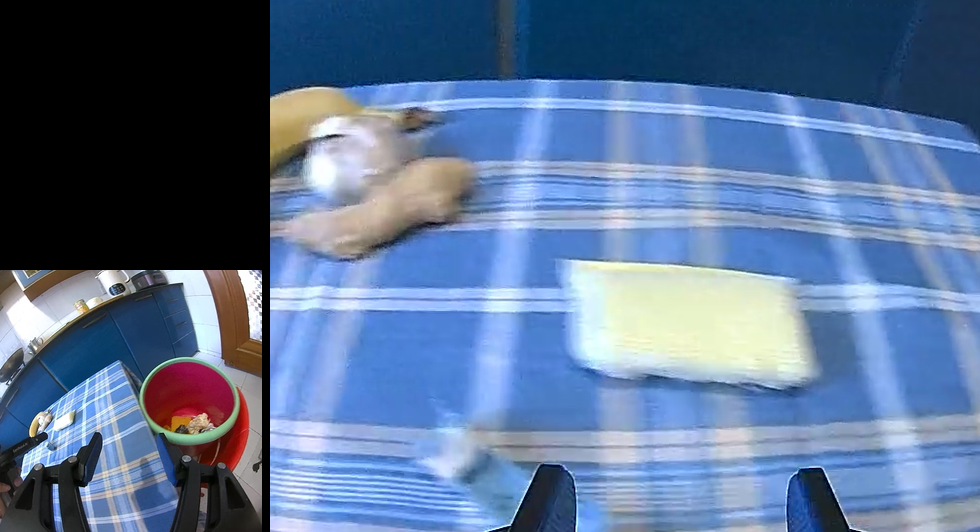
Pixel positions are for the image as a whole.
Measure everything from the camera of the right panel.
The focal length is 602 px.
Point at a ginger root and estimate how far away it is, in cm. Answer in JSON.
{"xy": [378, 216], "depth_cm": 23.9}
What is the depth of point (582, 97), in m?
0.34
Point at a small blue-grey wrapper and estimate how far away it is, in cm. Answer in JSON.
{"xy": [497, 489], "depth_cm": 18.7}
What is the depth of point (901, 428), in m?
0.22
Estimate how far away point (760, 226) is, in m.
0.28
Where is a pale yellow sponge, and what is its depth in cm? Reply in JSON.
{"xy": [689, 324], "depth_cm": 21.9}
